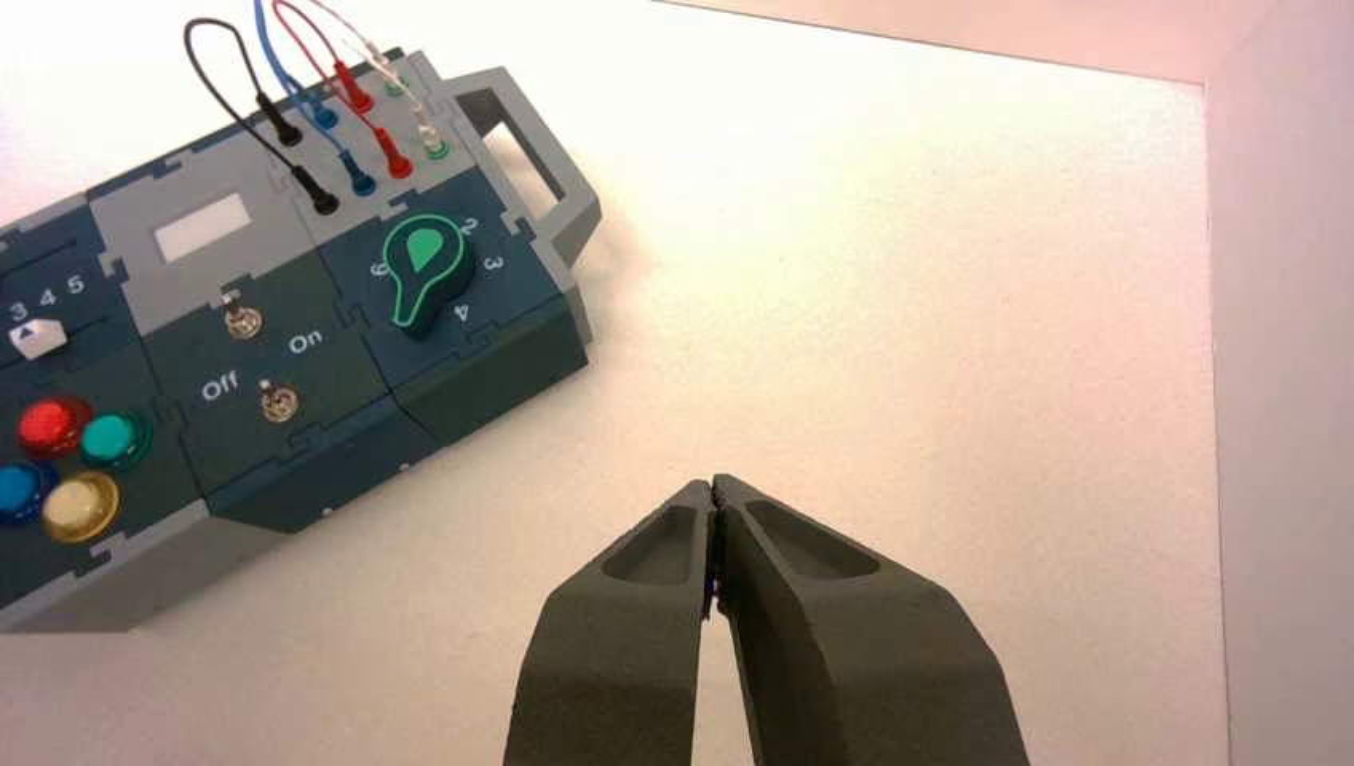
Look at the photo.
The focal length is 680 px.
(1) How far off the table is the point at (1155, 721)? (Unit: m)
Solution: Its height is 0.000 metres.
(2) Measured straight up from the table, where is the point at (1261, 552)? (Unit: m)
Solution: It's 0.025 metres up.
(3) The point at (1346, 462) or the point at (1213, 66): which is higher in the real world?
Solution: The point at (1346, 462) is higher.
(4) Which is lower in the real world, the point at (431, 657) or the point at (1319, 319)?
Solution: It's the point at (431, 657).
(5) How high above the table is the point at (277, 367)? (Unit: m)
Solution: Its height is 0.086 metres.
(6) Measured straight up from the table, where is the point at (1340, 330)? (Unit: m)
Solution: It's 0.083 metres up.
